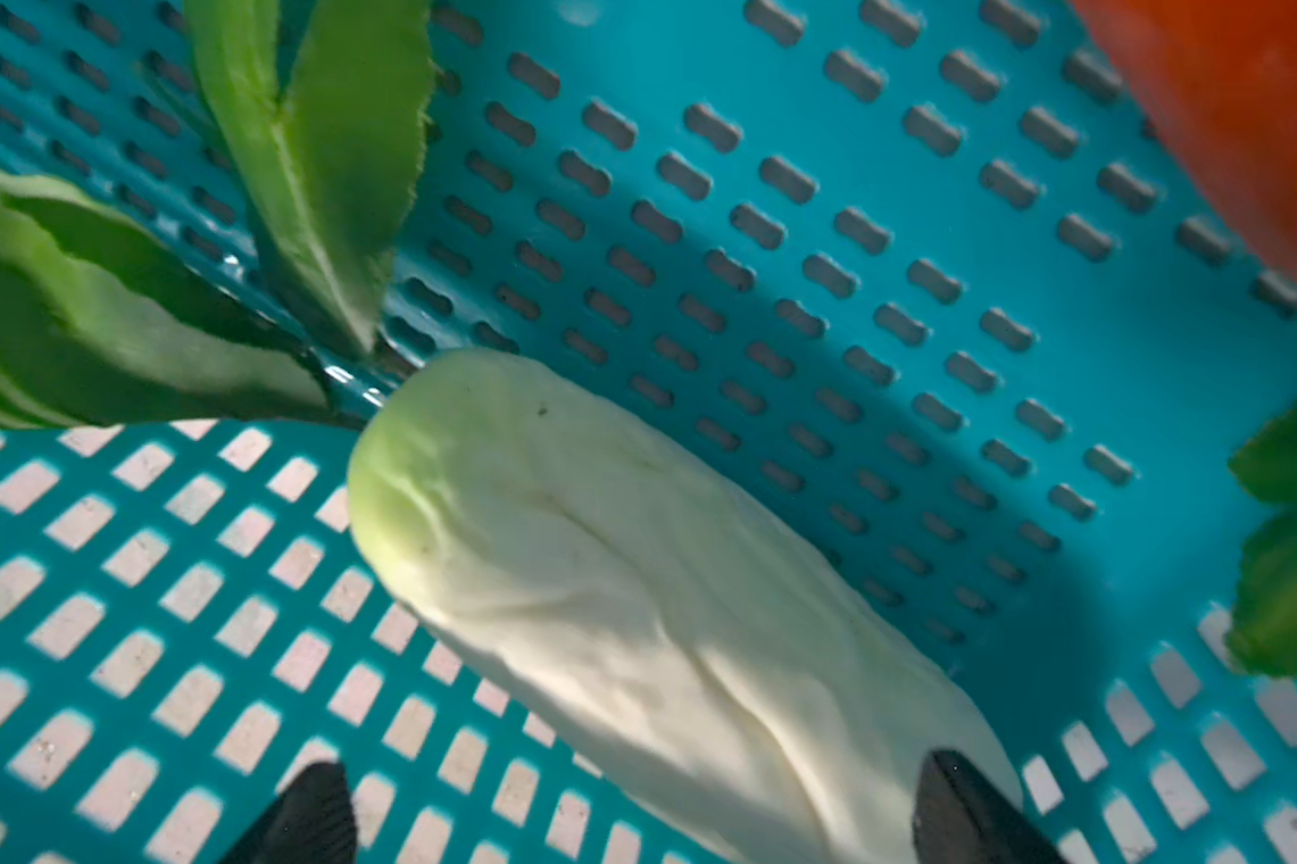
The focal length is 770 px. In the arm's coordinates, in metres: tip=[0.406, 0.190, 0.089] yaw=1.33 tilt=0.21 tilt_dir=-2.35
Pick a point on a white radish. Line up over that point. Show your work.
White radish: pixel (634, 590)
Spot straight below the gripper: (637, 679)
Error right in the image ≈ -0.001 m
Error up in the image ≈ 0.010 m
Image right, in the arm's axes = (cos(yaw), sin(yaw)) = (cos(1.33), sin(1.33)) = (0.238, 0.971)
Image up, in the arm's axes = (-sin(yaw), cos(yaw)) = (-0.971, 0.238)
Move = error right × image right + error up × image up = -0.001 × (0.238, 0.971) + 0.010 × (-0.971, 0.238) = (-0.010, 0.001) m
Target = tip + move = (0.406, 0.190) + (-0.010, 0.001) = (0.396, 0.191) m
Distance to move = √((-0.010)² + 0.001²) = 0.010 m
Lined up before moving (within 0.02 m)? 0.010 < 0.02, so yes
